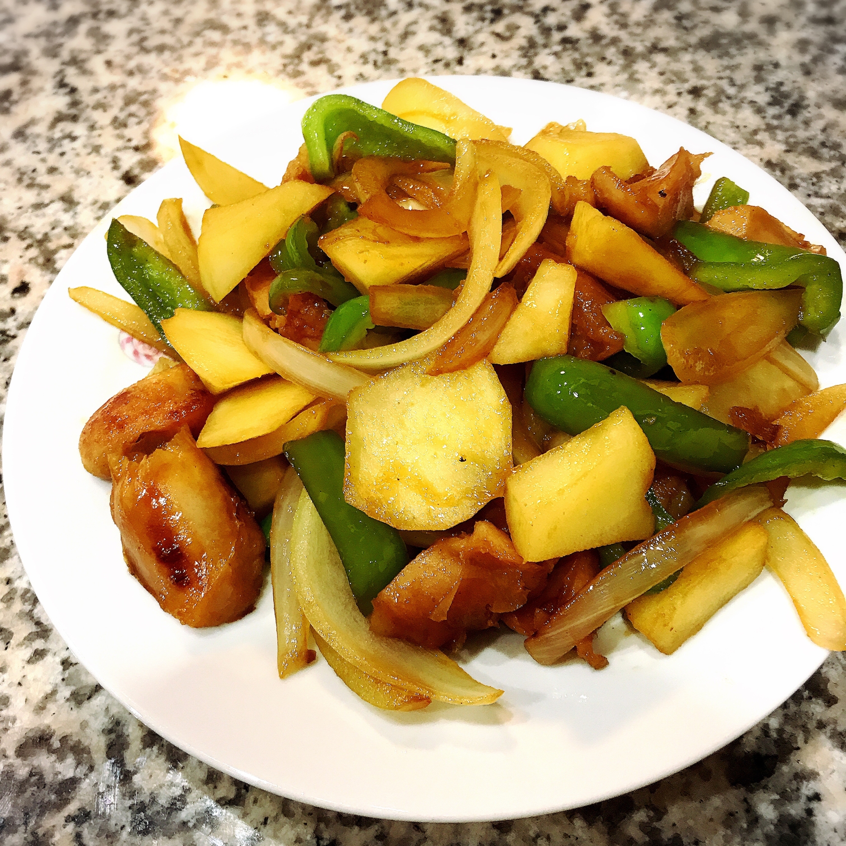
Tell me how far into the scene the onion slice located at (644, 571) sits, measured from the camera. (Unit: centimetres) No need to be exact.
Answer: The camera is 23 centimetres from the onion slice located at (644, 571).
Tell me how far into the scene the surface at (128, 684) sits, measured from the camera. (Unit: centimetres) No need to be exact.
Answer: The camera is 23 centimetres from the surface at (128, 684).
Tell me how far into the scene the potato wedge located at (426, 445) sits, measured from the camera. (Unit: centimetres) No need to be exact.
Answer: The camera is 24 centimetres from the potato wedge located at (426, 445).
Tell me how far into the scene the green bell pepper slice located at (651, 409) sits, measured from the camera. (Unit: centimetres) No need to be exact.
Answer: The camera is 24 centimetres from the green bell pepper slice located at (651, 409).
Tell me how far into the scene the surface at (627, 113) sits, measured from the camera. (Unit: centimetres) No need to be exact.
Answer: The camera is 33 centimetres from the surface at (627, 113).
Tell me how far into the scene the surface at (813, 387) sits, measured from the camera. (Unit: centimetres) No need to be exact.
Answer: The camera is 26 centimetres from the surface at (813, 387).
